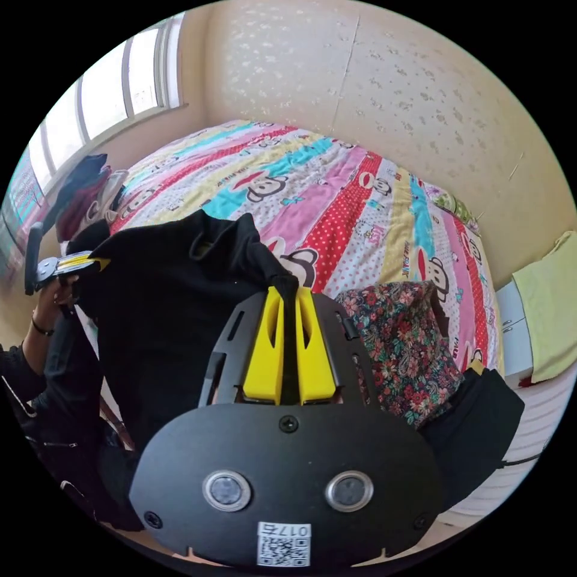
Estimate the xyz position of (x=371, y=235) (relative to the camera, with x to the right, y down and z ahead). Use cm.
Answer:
(27.4, -19.8, 50.4)

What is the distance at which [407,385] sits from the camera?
260mm

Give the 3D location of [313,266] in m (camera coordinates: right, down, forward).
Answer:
(0.061, -0.071, 0.417)

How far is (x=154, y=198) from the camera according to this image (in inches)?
19.22

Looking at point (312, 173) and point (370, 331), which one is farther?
point (312, 173)

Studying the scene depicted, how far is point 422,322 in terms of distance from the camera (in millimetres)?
329

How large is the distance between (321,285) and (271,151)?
0.854 meters

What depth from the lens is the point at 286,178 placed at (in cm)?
60.6

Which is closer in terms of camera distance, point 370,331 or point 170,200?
point 370,331

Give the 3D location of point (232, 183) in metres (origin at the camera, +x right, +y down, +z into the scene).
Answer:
(-0.219, -0.433, 0.549)

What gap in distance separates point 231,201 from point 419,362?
70.5 cm

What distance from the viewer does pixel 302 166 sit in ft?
2.257

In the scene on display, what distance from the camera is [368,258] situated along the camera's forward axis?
0.452 metres

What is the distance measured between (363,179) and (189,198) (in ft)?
2.738

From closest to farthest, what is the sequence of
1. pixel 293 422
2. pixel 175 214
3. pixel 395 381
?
pixel 293 422
pixel 395 381
pixel 175 214

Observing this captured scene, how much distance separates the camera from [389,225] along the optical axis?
551 millimetres

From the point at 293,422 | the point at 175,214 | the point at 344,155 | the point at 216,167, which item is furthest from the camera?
the point at 344,155

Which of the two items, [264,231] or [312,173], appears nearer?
[264,231]

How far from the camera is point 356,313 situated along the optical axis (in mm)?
314

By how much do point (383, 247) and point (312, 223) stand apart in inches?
9.61

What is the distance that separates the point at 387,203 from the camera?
0.635 m

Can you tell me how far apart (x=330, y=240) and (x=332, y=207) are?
0.175 metres

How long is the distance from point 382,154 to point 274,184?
3.596 ft
